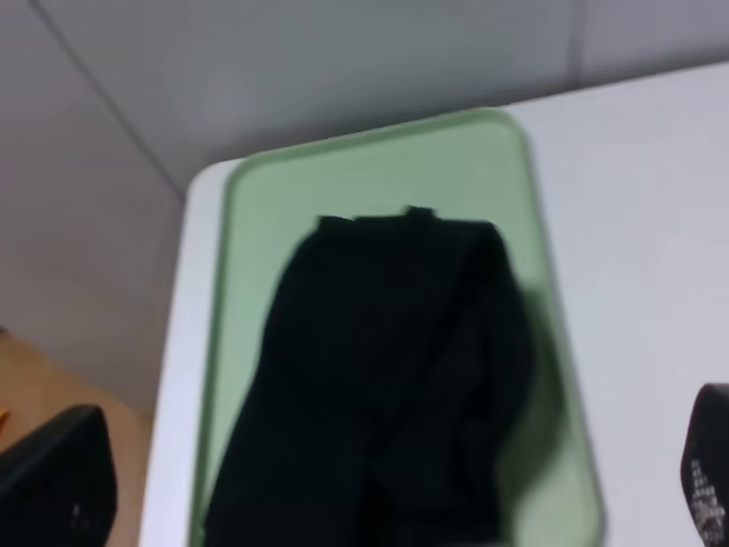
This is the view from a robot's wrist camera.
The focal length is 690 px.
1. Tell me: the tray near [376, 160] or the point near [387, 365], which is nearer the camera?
point near [387, 365]
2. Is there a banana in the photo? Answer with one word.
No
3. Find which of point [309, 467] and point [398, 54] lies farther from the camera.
point [398, 54]
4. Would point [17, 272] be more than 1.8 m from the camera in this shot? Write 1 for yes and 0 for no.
0
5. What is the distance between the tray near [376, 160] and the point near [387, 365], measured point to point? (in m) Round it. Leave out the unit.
0.21
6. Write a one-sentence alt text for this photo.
A crumpled black cloth lies on a pale green tray on a white table, with grey panels behind it.
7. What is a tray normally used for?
A tray is normally used for holding or carrying things.
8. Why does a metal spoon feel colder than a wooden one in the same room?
Metal conducts heat away from your hand faster than wood does.
